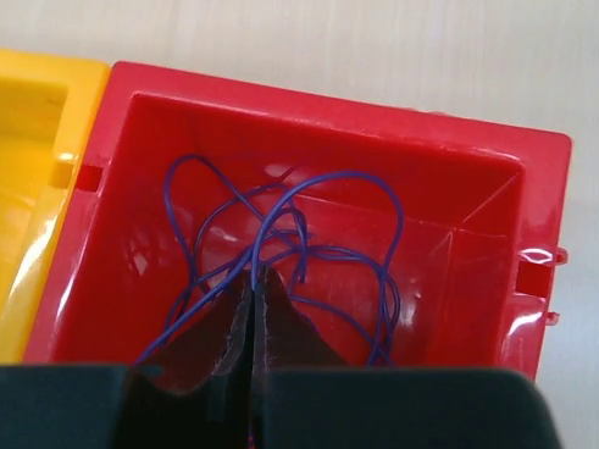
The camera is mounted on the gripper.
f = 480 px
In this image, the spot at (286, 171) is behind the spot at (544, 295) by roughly 4.9 centimeters.
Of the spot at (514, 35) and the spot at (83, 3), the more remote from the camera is the spot at (83, 3).
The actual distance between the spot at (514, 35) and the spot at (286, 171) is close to 11.5 centimeters.
